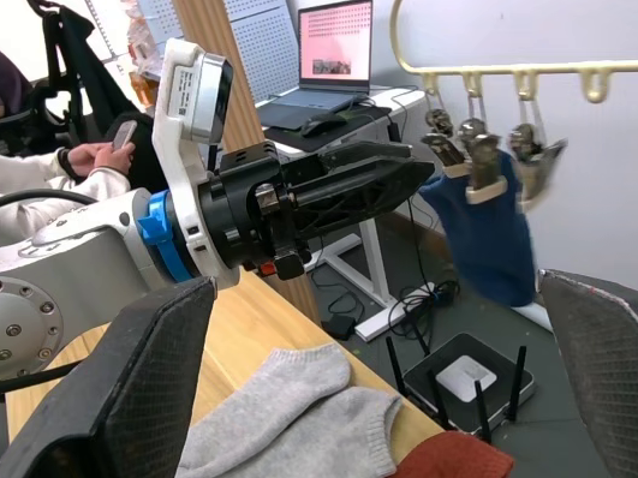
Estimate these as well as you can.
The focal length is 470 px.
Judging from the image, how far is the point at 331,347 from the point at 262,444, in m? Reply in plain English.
0.111m
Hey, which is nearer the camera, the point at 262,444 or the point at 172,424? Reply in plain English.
The point at 172,424 is closest.
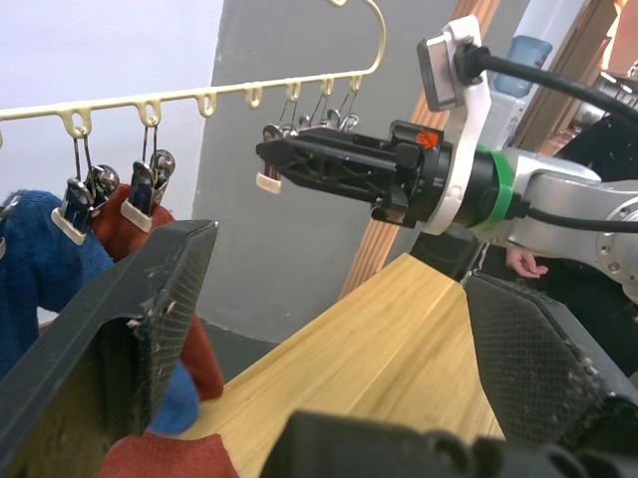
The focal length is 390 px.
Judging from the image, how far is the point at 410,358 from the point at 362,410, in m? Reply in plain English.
0.103m
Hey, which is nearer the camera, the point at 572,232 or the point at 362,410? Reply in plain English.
The point at 572,232 is closest.
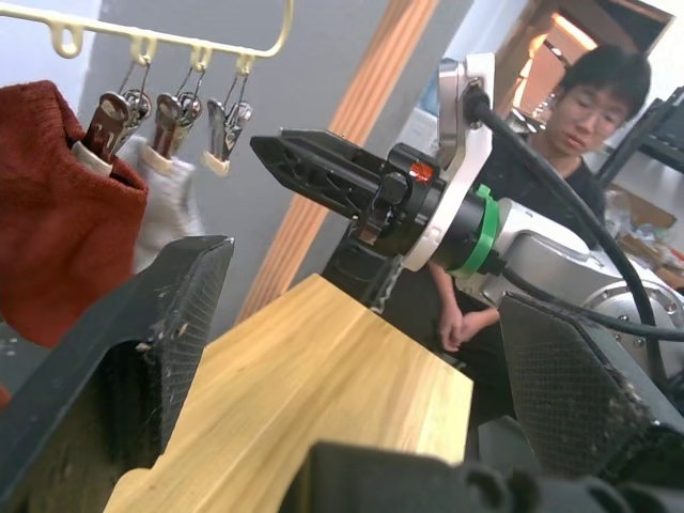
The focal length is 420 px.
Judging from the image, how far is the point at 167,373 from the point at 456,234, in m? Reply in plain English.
0.191m
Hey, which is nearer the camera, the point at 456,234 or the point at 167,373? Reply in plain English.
The point at 167,373 is closest.
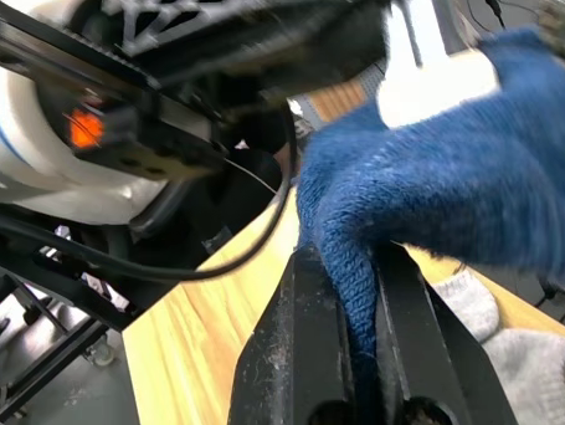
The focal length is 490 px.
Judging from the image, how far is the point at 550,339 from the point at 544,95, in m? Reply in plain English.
0.256m
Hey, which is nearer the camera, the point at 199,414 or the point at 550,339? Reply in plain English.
The point at 550,339 is closest.
